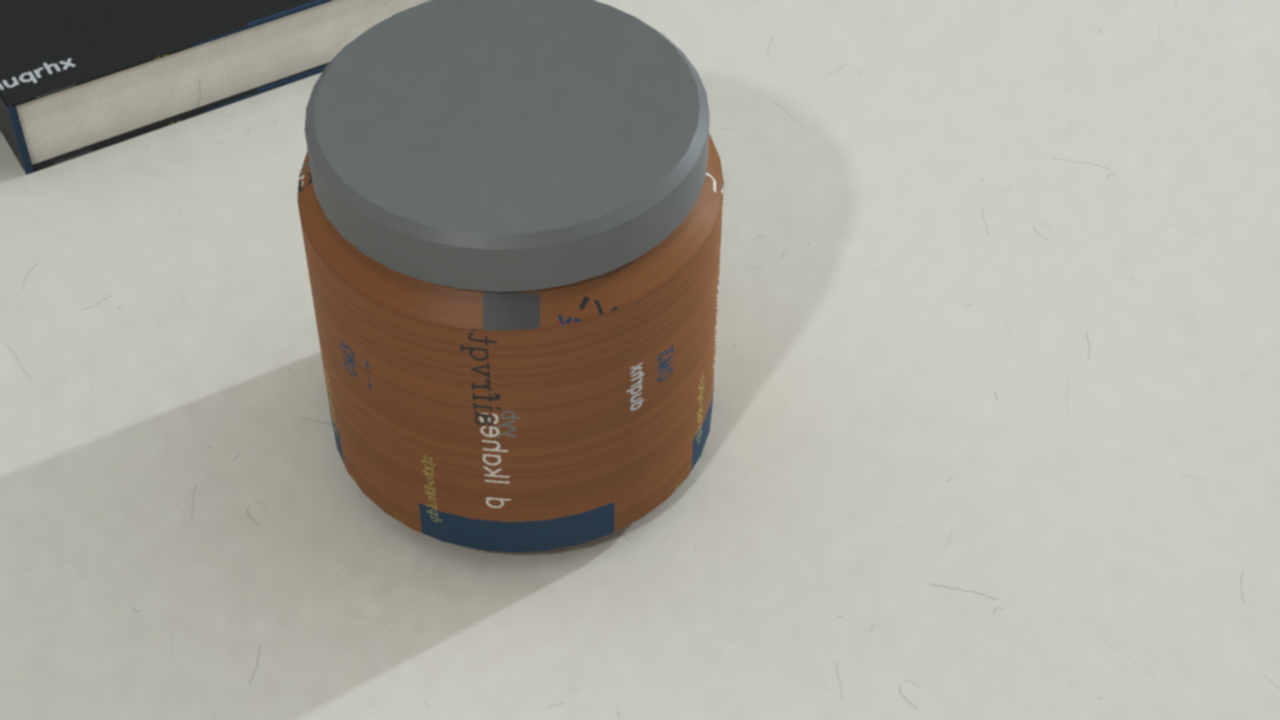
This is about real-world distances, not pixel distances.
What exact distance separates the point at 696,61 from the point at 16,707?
10.23 inches

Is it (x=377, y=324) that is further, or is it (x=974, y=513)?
(x=974, y=513)

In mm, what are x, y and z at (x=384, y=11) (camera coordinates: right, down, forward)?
(-71, -97, 556)

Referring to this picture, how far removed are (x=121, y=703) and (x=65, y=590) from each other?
1.33 inches

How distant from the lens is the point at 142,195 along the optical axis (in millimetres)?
520

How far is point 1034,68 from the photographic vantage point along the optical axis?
1.836 ft

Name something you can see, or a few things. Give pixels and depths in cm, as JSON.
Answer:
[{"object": "jar", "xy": [514, 267], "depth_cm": 37.5}]

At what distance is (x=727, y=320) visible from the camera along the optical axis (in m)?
0.49

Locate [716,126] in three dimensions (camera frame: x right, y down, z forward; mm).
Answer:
(21, -63, 541)

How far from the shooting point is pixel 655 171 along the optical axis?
0.38m

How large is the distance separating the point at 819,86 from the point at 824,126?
0.02 meters

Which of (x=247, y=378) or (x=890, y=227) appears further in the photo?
(x=890, y=227)

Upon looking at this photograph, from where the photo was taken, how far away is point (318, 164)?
1.270 feet

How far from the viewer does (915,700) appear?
1.357 ft

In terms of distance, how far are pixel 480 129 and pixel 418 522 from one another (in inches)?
3.62

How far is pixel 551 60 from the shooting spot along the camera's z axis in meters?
0.41

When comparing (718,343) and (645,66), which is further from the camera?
(718,343)

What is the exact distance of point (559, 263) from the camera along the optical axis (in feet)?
1.24
